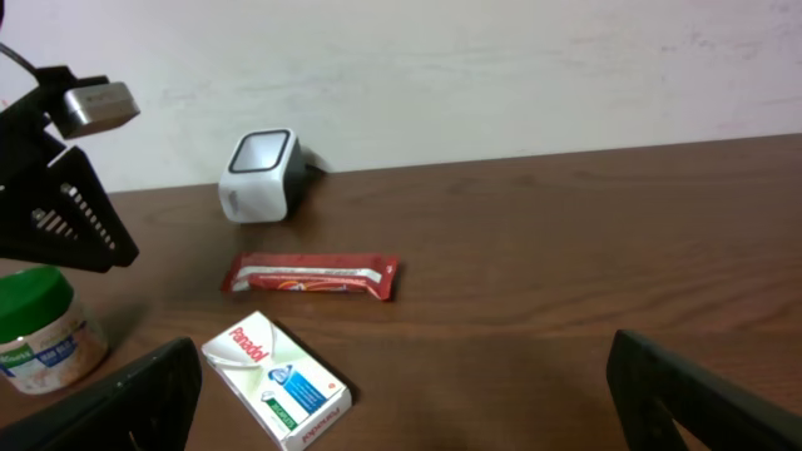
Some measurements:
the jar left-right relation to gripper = left
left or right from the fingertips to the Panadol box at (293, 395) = left
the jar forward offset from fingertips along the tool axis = 16.5 cm
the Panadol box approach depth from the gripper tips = 11.9 cm
